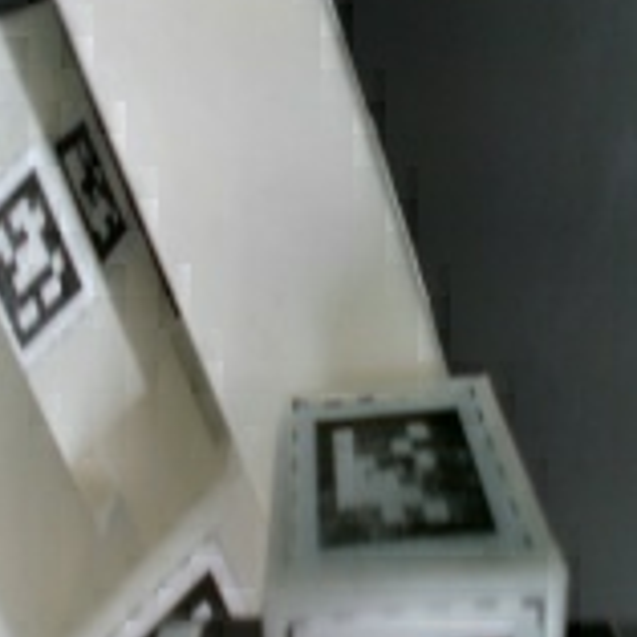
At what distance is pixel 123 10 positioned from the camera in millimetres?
88

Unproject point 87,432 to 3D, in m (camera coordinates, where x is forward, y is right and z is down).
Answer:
(0.173, -0.061, 0.017)

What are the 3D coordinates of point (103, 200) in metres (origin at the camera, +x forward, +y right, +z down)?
(0.183, -0.059, -0.018)

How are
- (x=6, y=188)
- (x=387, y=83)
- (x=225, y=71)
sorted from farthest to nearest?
(x=387, y=83)
(x=6, y=188)
(x=225, y=71)

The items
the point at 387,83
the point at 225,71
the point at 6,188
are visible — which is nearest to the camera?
the point at 225,71

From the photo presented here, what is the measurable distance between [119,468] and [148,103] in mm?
99

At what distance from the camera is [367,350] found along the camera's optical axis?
9.5 cm

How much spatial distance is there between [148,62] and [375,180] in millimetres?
32

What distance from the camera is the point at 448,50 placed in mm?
184

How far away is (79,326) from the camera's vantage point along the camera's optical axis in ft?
0.56

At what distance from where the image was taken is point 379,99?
0.19 metres

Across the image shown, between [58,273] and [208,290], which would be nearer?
[208,290]

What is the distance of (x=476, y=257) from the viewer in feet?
0.64

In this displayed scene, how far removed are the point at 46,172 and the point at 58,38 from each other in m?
0.03

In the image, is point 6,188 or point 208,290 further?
point 6,188

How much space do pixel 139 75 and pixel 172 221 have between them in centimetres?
1.2

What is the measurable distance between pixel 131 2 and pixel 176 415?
10.8cm

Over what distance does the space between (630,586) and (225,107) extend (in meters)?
0.19

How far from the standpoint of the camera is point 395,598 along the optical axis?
64 millimetres

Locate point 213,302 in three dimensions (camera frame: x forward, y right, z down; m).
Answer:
(0.094, -0.015, -0.001)

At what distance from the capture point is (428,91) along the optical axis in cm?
18.6

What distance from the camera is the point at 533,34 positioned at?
0.18m

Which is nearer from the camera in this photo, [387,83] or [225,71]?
[225,71]
